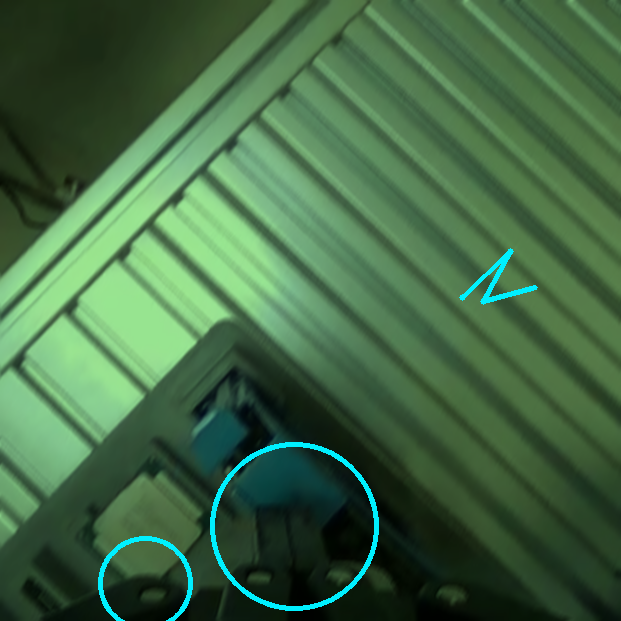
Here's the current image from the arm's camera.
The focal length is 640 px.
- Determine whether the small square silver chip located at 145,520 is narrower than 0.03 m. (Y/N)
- N
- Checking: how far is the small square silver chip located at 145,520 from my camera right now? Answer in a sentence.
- Relative to the camera, the small square silver chip located at 145,520 sits at a depth of 0.308 m.
